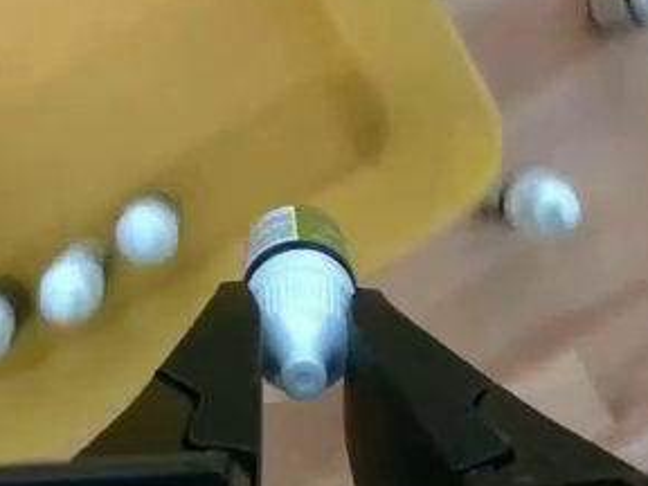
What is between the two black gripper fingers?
A small bottle with a white cap is between the gripper fingers.
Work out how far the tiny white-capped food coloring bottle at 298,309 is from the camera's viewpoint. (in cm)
9.7 centimeters
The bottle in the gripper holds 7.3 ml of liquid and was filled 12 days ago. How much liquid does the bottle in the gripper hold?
The bottle in the gripper holds 7.3 ml of liquid.
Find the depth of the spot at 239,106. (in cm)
23.4 centimeters
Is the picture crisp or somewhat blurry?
Somewhat blurry
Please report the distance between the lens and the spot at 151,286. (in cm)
23.8 centimeters
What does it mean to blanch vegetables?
Boil briefly, then cool in ice water
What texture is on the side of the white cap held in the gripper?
Fine vertical ridges
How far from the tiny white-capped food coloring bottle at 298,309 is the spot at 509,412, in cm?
3.4 centimeters
